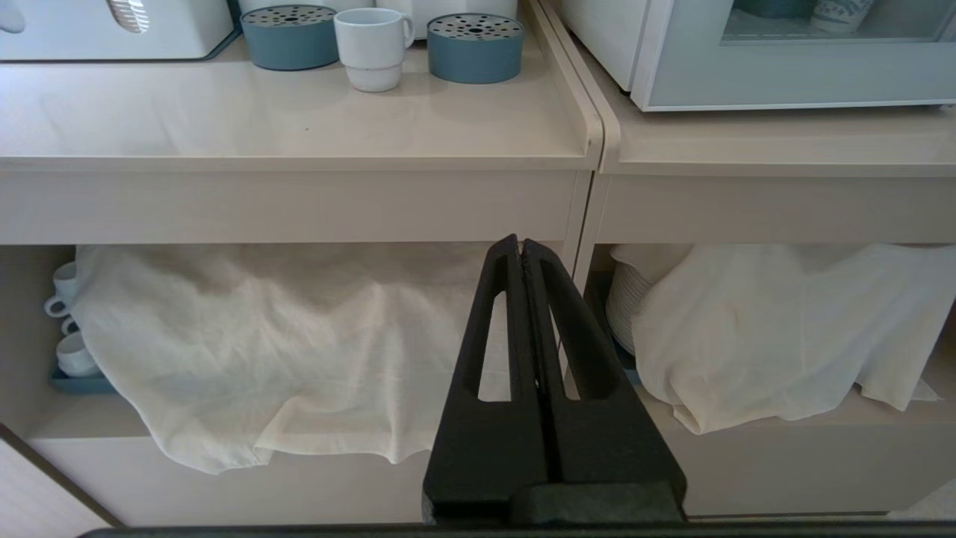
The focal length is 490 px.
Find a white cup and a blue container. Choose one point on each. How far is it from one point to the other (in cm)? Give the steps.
White cup: at (373, 28), depth ≈ 50.4 cm
Blue container: at (476, 39), depth ≈ 54.6 cm
Offset in the image plane ≈ 10.6 cm
Depth offset = 54.6 − 50.4 = 4.2 cm
Total distance = √(offset in the image plane² + depth offset²) = √(10.6² + 4.2²) = 11.4 cm
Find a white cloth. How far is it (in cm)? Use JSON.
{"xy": [270, 346], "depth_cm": 74.1}
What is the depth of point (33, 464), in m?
0.768
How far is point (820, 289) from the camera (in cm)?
71.4
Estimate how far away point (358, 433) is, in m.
0.764
